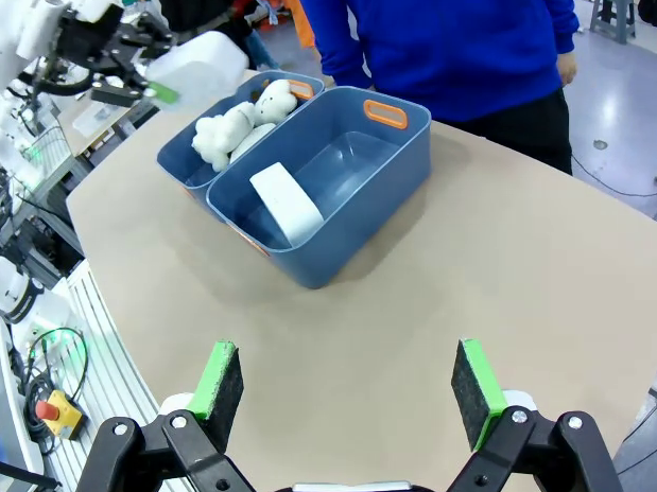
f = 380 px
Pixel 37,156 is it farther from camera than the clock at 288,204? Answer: Yes
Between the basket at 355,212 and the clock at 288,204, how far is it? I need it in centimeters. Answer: 8.2
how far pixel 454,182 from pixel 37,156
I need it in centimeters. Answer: 234.3
